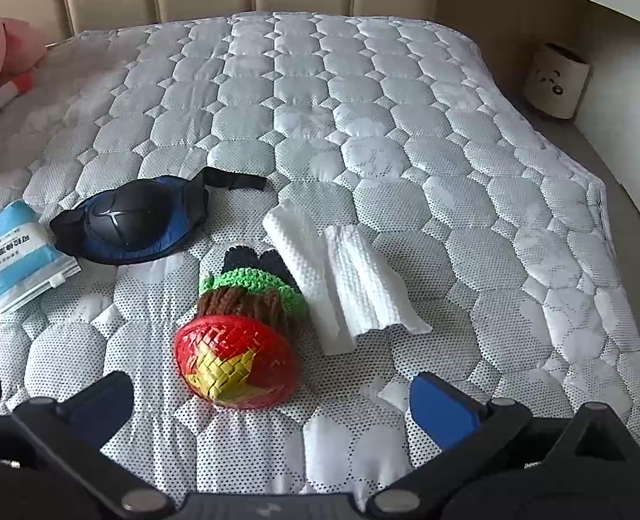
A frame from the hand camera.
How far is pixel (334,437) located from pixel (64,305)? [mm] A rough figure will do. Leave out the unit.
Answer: 237
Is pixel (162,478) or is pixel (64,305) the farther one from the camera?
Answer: pixel (64,305)
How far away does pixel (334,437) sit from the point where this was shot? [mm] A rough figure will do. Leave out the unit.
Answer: 265
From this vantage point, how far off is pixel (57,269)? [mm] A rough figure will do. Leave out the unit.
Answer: 291
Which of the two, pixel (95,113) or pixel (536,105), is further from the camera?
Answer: pixel (536,105)
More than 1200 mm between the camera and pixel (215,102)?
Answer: No
